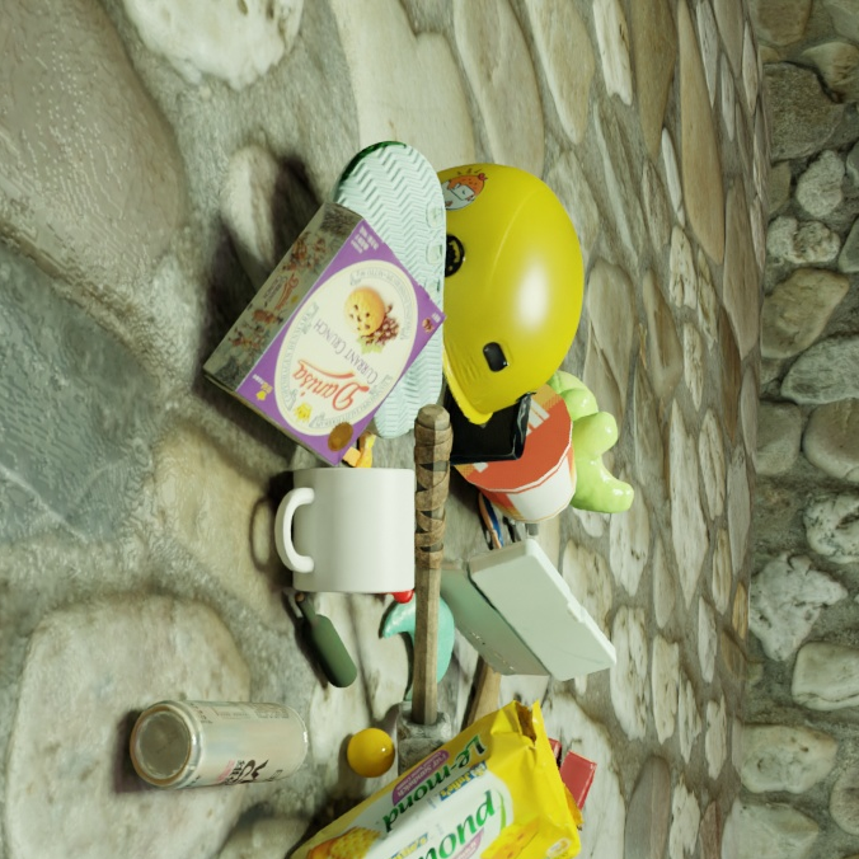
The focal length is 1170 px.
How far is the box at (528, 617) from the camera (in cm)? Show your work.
Endpoints: (481, 553), (574, 678)
Physical size ≈ 14.6 cm
Size in the image = sqrt((574 - 481)^2 + (678 - 553)^2) = 156 px
Distance = focal length * physical size / size in the image = 1170 * 14.6 / 156 = 109.5 cm
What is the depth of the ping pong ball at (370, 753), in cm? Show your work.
Endpoints: (370, 727), (370, 778)
Physical size ≈ 4.2 cm
Size in the image = 778 - 727 = 51 px
Distance = focal length * physical size / size in the image = 1170 * 4.2 / 51 = 96.4 cm
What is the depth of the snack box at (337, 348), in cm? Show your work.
Endpoints: (394, 246), (265, 420)
Physical size ≈ 15.6 cm
Size in the image = sqrt((394 - 265)^2 + (420 - 246)^2) = 217 px
Distance = focal length * physical size / size in the image = 1170 * 15.6 / 217 = 84.1 cm
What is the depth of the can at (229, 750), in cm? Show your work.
Endpoints: (128, 744), (308, 744)
Physical size ≈ 11.7 cm
Size in the image = 308 - 128 = 180 px
Distance = focal length * physical size / size in the image = 1170 * 11.7 / 180 = 76.0 cm
